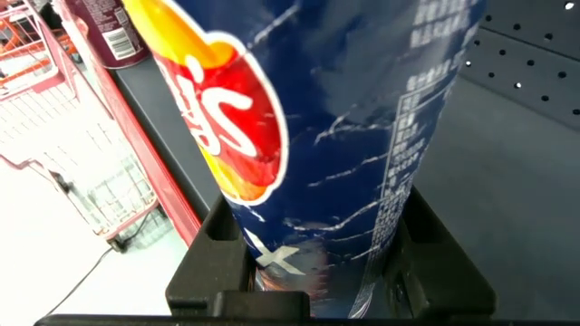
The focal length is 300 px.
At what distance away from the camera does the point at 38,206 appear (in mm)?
1319

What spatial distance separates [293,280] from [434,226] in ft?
0.146

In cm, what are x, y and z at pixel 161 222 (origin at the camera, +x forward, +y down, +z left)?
(124.0, 24.2, 53.8)

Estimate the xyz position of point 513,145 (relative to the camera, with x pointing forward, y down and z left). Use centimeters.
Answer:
(25.2, -1.6, -18.5)

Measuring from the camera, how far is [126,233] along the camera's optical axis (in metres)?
1.195

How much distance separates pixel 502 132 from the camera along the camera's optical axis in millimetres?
262

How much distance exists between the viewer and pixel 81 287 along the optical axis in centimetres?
108.8

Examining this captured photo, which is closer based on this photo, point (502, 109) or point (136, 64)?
point (502, 109)

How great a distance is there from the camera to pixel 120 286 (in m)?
1.067

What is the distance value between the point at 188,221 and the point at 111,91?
0.728ft

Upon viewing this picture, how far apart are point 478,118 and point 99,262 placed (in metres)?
1.316

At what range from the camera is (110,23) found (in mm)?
339

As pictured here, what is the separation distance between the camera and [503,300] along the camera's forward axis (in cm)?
18.0

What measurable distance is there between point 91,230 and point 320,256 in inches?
54.22

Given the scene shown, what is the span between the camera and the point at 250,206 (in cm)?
6.4

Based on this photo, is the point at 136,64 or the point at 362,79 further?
the point at 136,64

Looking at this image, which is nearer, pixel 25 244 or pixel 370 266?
pixel 370 266

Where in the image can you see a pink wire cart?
(54, 136)
